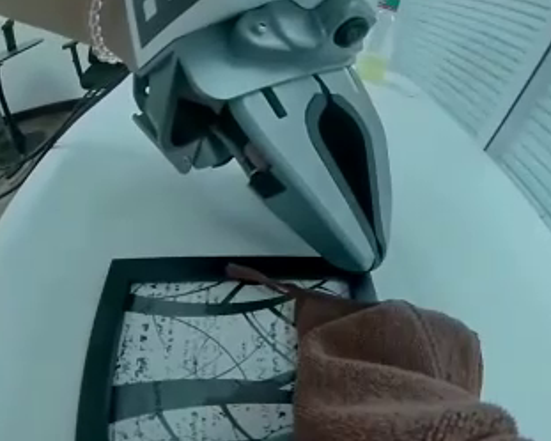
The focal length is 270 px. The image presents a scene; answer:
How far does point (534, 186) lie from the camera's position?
0.294 metres

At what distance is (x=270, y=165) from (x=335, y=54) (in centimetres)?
7.1

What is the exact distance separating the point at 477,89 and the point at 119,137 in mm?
582

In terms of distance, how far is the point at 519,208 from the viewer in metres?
0.269

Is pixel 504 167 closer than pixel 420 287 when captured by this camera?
No

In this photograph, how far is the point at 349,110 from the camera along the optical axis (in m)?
0.142

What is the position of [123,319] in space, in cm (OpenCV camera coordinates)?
(-8.7, 4.9, 13.9)

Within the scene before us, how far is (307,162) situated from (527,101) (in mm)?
459

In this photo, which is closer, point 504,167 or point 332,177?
point 332,177

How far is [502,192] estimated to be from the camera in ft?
0.953

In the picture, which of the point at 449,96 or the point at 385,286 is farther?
the point at 449,96

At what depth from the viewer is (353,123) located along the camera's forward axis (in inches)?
5.72

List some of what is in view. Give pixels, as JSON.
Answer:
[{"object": "small bottle", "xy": [387, 32]}, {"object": "brown cloth", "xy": [387, 410]}]

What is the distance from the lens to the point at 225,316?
0.142 m

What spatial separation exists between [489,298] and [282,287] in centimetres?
16.7

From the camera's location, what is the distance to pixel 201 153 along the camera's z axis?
6.54 inches

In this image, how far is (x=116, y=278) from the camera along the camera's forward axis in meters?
0.155

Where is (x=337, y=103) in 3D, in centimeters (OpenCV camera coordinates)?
(2.9, -6.2, 13.9)
